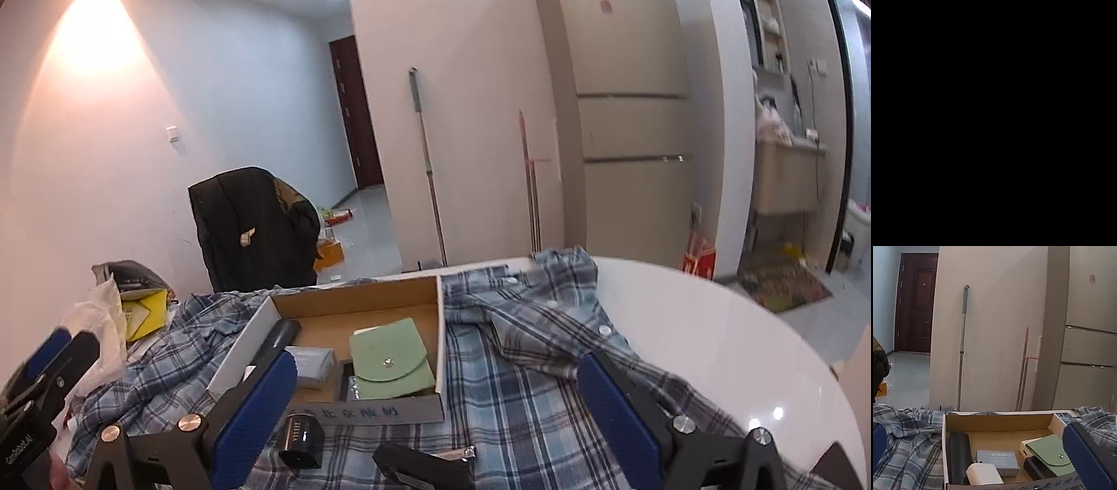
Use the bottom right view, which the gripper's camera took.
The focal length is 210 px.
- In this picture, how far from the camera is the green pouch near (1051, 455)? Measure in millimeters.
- 326 mm
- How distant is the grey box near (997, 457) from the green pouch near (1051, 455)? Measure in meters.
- 0.091 m
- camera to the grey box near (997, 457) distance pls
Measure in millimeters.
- 321 mm
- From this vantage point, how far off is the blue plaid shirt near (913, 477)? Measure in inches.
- 9.9 in
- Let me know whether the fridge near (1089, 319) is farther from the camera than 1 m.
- Yes
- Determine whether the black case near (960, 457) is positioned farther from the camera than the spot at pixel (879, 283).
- No
